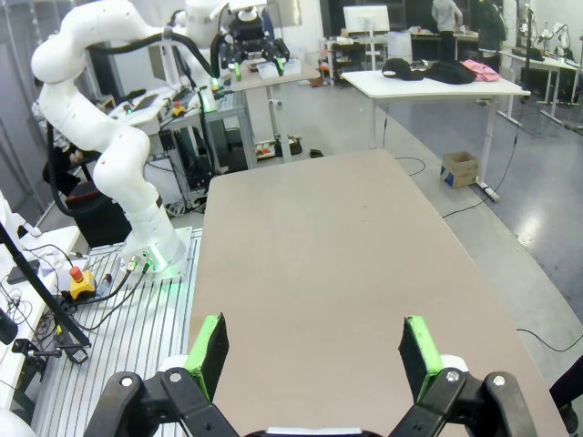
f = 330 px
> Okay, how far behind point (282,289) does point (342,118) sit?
About 315 cm.
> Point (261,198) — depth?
It's 93 cm away.
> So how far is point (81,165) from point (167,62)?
That's roughly 123 cm.
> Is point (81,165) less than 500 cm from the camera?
yes
